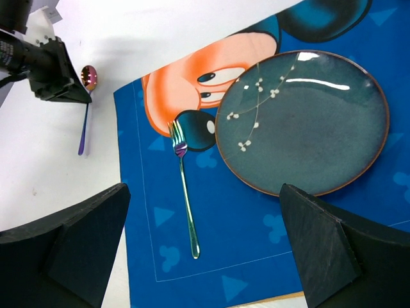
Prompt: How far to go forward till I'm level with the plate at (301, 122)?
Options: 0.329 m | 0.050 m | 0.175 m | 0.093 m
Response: 0.175 m

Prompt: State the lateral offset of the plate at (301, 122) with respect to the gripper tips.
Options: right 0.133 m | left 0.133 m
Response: right 0.133 m

